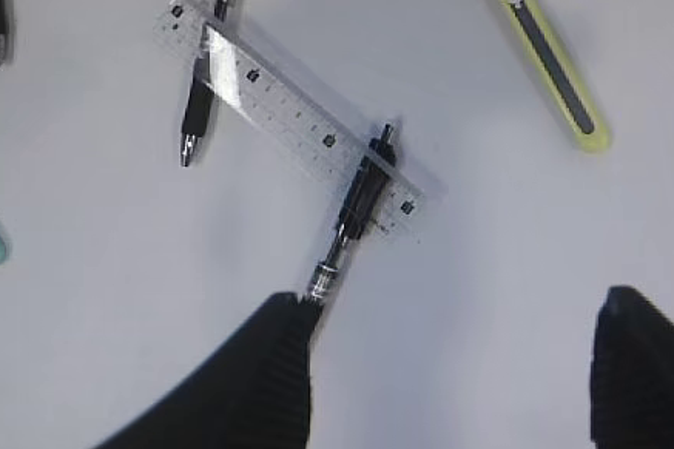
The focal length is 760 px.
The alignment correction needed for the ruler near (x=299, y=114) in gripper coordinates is 0.065 m left and 0.062 m down.
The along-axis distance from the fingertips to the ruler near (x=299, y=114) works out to 0.244 m.
